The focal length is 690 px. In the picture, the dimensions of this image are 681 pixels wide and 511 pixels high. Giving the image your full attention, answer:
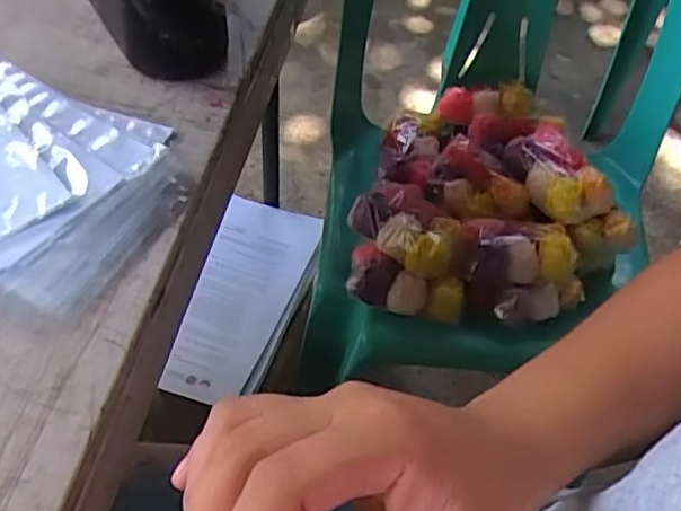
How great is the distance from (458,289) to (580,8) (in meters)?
1.441

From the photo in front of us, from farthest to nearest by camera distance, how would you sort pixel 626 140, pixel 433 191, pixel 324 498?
1. pixel 626 140
2. pixel 433 191
3. pixel 324 498

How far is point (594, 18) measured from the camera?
6.076 ft

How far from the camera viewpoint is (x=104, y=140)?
34.0 centimetres

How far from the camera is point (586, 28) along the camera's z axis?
6.059 ft

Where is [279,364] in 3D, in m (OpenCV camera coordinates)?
(-0.079, 0.141, 0.888)

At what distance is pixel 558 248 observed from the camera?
673 mm

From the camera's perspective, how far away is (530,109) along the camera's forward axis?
81.3 cm

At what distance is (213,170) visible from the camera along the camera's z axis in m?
0.365

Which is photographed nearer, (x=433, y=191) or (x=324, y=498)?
(x=324, y=498)

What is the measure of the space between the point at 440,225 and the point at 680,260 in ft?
1.072

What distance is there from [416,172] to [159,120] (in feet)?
1.534

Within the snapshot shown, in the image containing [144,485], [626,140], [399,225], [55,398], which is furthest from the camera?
[626,140]

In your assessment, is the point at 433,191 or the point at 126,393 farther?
the point at 433,191

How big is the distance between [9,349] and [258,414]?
0.124 m

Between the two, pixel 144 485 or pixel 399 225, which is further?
pixel 399 225

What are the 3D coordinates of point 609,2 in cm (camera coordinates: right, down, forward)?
(72.9, -68.4, 187.3)

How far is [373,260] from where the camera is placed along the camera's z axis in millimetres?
677

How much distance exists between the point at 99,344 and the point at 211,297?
638 millimetres

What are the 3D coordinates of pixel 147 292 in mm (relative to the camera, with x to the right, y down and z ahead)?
(-86, 17, 307)

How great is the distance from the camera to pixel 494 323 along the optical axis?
68.4cm

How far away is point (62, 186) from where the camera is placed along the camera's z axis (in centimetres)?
31.6

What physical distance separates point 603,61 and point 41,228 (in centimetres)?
187.4
